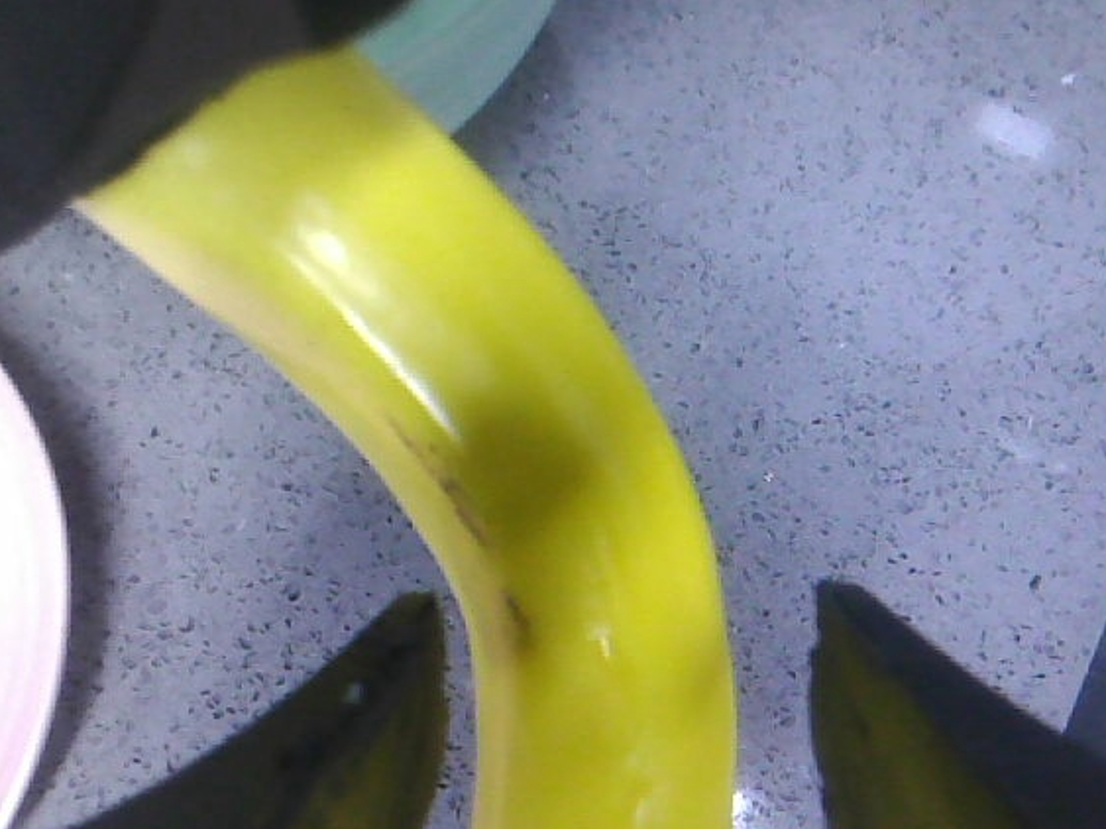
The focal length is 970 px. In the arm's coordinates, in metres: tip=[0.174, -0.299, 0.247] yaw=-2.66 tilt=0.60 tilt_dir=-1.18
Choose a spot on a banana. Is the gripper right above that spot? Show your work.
Banana: pixel (309, 207)
Going straight down, the gripper lands at: (618, 703)
Gap right in the picture ~ -0.032 m
Gap up in the picture ~ 0.043 m
Picture right, in the arm's axes = (cos(yaw), sin(yaw)) = (cos(-2.66), sin(-2.66)) = (-0.886, -0.463)
Picture up, in the arm's axes = (-sin(yaw), cos(yaw)) = (0.463, -0.886)
Move = gap right * picture right + gap up * picture up = -0.032 * (-0.886, -0.463) + 0.043 * (0.463, -0.886) = (0.048, -0.023) m
New position = tip + move = (0.174, -0.299) + (0.048, -0.023) = (0.222, -0.322) m
Length of the move = sqrt(0.048**2 + (-0.023)**2) = 0.053 m
Lined up (within 0.02 m)? 0.053 >= 0.02, so no
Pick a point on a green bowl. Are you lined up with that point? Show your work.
Green bowl: pixel (448, 50)
Going straight down, the gripper lands at: (618, 703)
Gap right in the picture ~ -0.031 m
Gap up in the picture ~ 0.119 m
Picture right, in the arm's axes = (cos(yaw), sin(yaw)) = (cos(-2.66), sin(-2.66)) = (-0.886, -0.463)
Picture up, in the arm's axes = (-sin(yaw), cos(yaw)) = (0.463, -0.886)
Move = gap right * picture right + gap up * picture up = -0.031 * (-0.886, -0.463) + 0.119 * (0.463, -0.886) = (0.083, -0.091) m
New position = tip + move = (0.174, -0.299) + (0.083, -0.091) = (0.257, -0.390) m
Length of the move = sqrt(0.083**2 + (-0.091)**2) = 0.123 m
Lined up (within 0.02 m)? 0.123 >= 0.02, so no
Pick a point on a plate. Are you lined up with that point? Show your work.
Plate: pixel (28, 531)
Going straight down, the gripper lands at: (618, 703)
Gap right in the picture ~ -0.122 m
Gap up in the picture ~ 0.030 m
Picture right, in the arm's axes = (cos(yaw), sin(yaw)) = (cos(-2.66), sin(-2.66)) = (-0.886, -0.463)
Picture up, in the arm's axes = (-sin(yaw), cos(yaw)) = (0.463, -0.886)
Move = gap right * picture right + gap up * picture up = -0.122 * (-0.886, -0.463) + 0.030 * (0.463, -0.886) = (0.122, 0.030) m
New position = tip + move = (0.174, -0.299) + (0.122, 0.030) = (0.296, -0.269) m
Length of the move = sqrt(0.122**2 + 0.030**2) = 0.126 m
Lined up (within 0.02 m)? 0.126 >= 0.02, so no
